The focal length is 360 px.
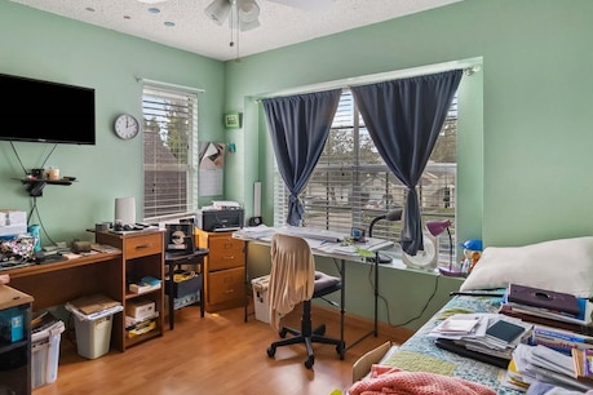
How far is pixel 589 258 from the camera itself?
2.09 metres

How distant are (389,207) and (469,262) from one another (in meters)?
0.88

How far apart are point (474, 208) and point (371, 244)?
2.84 feet

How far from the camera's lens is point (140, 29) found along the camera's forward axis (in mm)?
3132

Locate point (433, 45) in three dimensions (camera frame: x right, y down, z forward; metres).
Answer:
(1.07, -1.19, 2.80)

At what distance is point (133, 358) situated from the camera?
275cm

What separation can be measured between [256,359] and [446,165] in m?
2.16

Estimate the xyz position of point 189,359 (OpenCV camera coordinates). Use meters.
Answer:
(-0.80, 1.20, 2.73)

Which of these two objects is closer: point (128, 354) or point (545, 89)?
point (545, 89)

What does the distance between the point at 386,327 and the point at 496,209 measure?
4.44ft

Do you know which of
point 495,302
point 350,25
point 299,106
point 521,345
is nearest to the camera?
point 521,345

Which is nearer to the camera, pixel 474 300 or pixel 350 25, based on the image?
pixel 474 300

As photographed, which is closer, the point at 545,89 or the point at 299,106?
the point at 545,89

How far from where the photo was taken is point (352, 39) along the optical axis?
10.5 ft

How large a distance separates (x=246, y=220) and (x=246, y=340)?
4.63 feet

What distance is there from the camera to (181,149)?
12.6 feet

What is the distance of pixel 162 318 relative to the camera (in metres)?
3.10

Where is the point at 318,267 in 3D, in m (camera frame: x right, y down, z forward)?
(0.21, 0.70, 3.66)

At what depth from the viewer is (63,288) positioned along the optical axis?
114 inches

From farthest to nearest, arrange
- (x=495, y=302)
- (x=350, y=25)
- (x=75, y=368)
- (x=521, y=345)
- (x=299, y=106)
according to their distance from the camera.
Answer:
(x=299, y=106) → (x=350, y=25) → (x=75, y=368) → (x=495, y=302) → (x=521, y=345)

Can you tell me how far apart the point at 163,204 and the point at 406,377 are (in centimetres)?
314

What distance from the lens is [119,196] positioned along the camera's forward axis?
10.7 ft

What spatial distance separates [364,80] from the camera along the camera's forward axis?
10.7ft
